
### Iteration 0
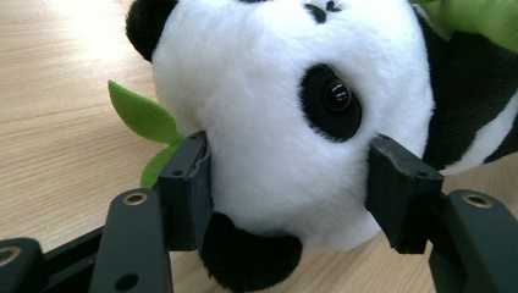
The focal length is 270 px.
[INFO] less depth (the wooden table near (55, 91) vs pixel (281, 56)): pixel (281, 56)
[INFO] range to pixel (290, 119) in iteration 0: 0.073 m
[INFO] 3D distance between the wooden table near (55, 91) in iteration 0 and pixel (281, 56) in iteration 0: 0.154 m

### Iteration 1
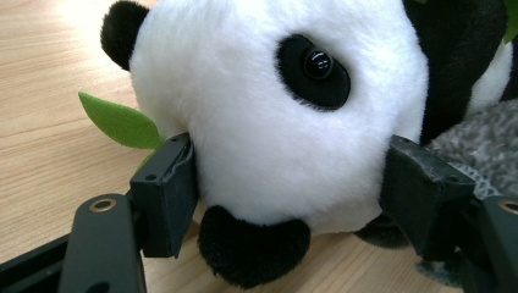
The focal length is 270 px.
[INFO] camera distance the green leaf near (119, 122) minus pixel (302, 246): 0.033 m

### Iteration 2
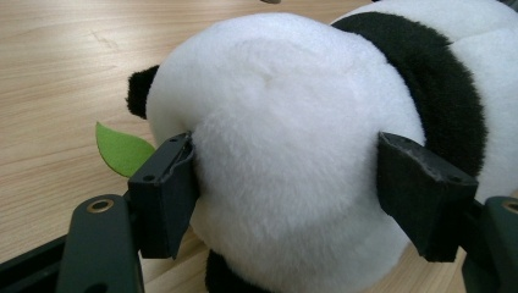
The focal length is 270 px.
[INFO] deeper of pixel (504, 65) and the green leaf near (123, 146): the green leaf near (123, 146)
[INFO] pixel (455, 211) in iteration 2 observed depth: 0.062 m

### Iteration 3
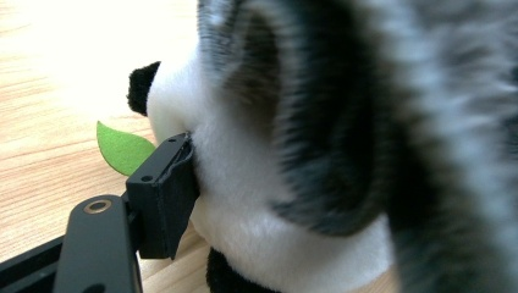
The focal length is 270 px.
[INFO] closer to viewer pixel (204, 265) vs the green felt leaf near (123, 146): pixel (204, 265)
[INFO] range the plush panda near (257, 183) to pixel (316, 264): 0.032 m
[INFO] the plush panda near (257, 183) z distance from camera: 0.085 m

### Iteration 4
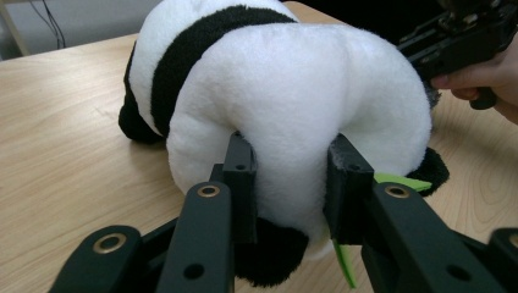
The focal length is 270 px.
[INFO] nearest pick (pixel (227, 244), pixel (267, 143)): pixel (227, 244)
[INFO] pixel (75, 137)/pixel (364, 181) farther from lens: pixel (75, 137)
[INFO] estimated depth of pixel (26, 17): 1.248 m
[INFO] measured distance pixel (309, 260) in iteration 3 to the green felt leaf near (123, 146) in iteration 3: 0.141 m
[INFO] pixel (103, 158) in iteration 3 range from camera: 0.164 m

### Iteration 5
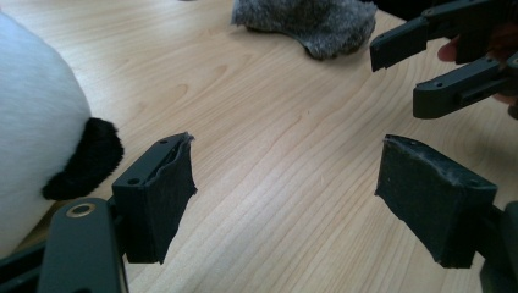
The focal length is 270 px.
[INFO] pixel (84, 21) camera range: 0.280 m
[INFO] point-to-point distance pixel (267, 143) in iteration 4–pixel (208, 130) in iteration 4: 0.027 m
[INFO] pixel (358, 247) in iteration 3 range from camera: 0.082 m
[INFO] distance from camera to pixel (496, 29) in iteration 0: 0.085 m
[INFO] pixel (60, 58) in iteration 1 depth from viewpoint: 0.178 m
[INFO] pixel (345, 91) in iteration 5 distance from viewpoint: 0.267 m
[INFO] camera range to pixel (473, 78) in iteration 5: 0.137 m
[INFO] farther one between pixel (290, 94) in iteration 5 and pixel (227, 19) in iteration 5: pixel (227, 19) in iteration 5
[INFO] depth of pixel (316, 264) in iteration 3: 0.084 m
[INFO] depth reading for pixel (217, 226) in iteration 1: 0.082 m
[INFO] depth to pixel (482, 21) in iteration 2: 0.110 m
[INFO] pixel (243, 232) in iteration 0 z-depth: 0.082 m
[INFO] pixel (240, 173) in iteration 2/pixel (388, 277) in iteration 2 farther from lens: pixel (388, 277) in iteration 2
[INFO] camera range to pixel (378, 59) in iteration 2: 0.108 m
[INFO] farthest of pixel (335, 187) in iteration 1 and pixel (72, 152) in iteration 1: pixel (72, 152) in iteration 1
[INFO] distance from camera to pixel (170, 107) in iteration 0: 0.102 m
